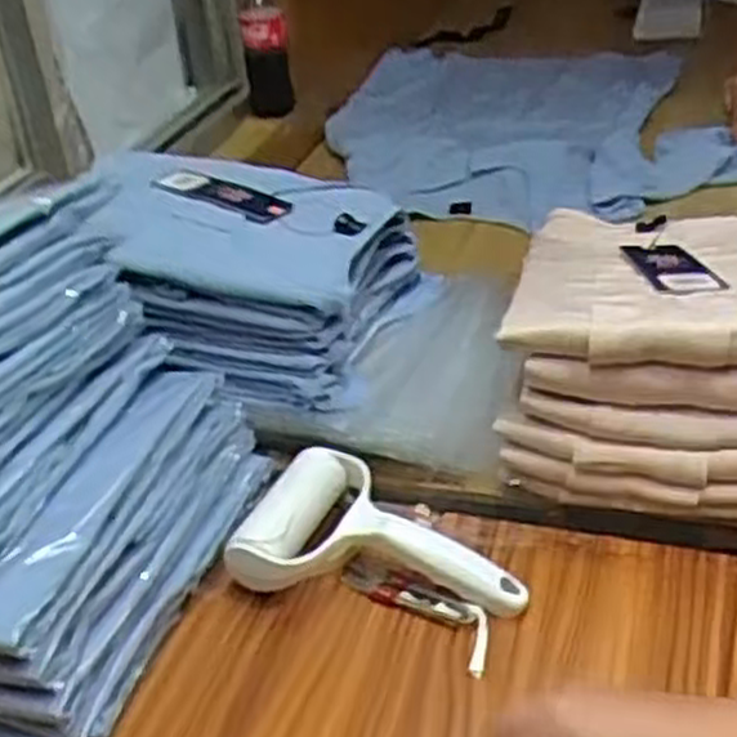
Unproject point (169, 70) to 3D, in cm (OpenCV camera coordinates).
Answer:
(-23.1, -34.7, 119.2)

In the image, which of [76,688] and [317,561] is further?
[317,561]

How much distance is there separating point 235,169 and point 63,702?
47.7 cm

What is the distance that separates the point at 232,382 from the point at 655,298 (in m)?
0.314

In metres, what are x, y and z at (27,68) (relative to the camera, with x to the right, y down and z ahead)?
(-0.308, -0.270, 0.927)

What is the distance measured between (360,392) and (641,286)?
0.709 feet

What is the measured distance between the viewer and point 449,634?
0.638m

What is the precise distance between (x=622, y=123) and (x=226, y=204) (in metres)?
0.678

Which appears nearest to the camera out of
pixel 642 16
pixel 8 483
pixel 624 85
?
pixel 8 483

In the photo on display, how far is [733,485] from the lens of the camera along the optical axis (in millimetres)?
648

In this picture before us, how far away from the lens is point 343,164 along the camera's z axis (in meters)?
1.286

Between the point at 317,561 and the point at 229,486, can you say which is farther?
the point at 229,486

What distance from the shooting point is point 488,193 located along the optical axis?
1135mm

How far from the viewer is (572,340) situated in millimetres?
634

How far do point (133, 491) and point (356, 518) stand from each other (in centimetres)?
14.5

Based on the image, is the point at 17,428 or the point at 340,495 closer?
the point at 17,428

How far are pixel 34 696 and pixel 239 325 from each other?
304 millimetres

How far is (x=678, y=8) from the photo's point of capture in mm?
1774

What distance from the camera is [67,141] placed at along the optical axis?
1013 mm

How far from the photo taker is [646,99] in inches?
53.38

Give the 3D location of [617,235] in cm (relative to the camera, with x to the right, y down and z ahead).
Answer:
(20.0, -10.7, 81.1)

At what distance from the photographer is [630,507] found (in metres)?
0.678

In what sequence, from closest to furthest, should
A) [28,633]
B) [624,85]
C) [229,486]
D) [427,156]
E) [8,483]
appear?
[28,633], [8,483], [229,486], [427,156], [624,85]
